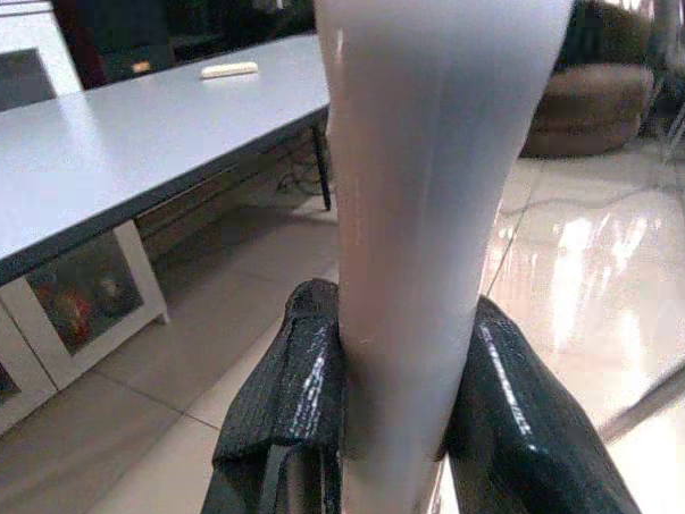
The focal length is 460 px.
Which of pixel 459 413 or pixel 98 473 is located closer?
pixel 459 413

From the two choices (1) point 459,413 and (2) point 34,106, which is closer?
(1) point 459,413

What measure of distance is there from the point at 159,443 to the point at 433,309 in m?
1.052

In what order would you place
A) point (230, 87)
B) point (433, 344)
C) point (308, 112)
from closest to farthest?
1. point (433, 344)
2. point (308, 112)
3. point (230, 87)

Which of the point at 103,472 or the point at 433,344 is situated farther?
the point at 103,472

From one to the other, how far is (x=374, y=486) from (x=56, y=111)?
968 mm

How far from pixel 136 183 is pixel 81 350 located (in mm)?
828

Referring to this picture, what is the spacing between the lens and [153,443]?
0.961m

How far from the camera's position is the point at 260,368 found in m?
0.070

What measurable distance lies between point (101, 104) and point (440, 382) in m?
0.947

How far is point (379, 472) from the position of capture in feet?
0.262

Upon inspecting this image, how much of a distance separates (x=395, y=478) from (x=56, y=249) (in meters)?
0.403

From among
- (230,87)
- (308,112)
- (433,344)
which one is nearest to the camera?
(433,344)

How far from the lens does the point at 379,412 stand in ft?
0.233

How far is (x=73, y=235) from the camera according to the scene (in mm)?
403

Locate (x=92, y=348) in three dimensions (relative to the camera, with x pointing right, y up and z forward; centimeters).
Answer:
(-61.5, -22.7, 114.2)

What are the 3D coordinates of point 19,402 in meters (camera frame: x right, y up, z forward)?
(-0.705, -0.318, 1.017)

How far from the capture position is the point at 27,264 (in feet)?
1.229

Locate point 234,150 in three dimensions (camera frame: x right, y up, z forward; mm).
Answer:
(-126, 124, 544)

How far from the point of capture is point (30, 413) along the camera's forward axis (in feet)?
3.483

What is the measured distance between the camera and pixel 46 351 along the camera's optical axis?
41.37 inches

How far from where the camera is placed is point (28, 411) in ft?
3.405

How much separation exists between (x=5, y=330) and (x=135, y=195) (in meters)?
0.759
